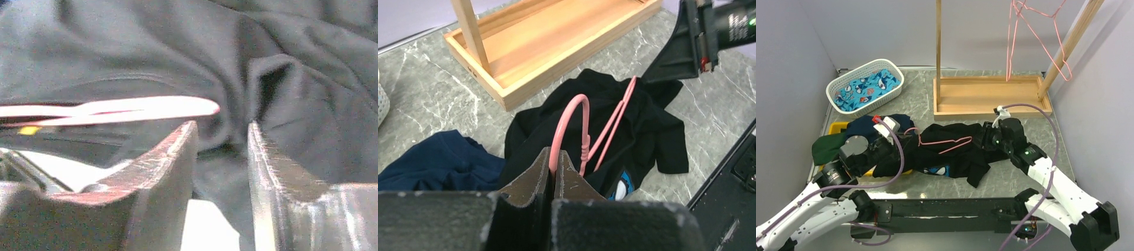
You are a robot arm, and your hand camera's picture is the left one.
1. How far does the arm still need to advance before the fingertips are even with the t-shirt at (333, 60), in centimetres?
8.0cm
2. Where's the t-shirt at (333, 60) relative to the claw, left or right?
right
